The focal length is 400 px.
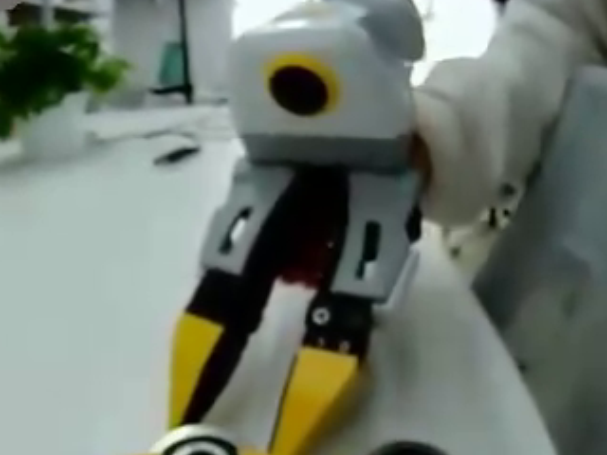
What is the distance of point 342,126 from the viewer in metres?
0.15

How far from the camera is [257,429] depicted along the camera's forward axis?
0.493 ft

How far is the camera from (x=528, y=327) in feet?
0.79

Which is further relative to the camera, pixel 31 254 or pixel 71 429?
pixel 31 254

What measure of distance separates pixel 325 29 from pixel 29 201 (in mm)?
444

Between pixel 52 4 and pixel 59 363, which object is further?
pixel 52 4

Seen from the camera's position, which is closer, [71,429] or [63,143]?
[71,429]

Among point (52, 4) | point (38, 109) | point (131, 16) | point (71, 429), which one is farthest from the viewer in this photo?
point (131, 16)

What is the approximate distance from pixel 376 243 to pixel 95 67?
691 millimetres

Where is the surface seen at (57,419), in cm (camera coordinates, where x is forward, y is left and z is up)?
(13.4, 10.1, -8.2)

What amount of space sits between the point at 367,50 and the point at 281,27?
1.26 inches

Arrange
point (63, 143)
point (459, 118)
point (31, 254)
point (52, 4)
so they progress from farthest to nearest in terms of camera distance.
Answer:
point (52, 4) > point (63, 143) > point (31, 254) > point (459, 118)

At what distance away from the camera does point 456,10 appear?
450.5cm

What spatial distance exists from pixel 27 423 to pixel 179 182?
39.1cm

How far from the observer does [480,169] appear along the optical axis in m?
0.26

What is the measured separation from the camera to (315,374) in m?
0.13

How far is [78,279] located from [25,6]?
11.810ft

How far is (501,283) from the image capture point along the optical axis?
0.28m

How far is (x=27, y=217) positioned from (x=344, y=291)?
0.38 meters

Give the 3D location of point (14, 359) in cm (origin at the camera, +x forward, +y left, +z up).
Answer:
(16.3, 14.8, -6.8)

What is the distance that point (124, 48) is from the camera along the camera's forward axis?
432.4 cm

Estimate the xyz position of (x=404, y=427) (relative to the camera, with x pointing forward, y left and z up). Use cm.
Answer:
(15.9, -4.9, -8.4)

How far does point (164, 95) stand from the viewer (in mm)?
2005
